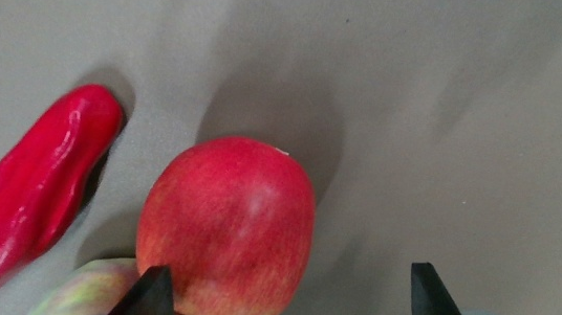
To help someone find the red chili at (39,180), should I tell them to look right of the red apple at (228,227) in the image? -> no
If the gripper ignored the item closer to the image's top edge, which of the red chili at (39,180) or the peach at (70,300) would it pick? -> the peach
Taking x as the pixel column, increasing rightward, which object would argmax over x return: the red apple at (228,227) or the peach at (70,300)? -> the red apple
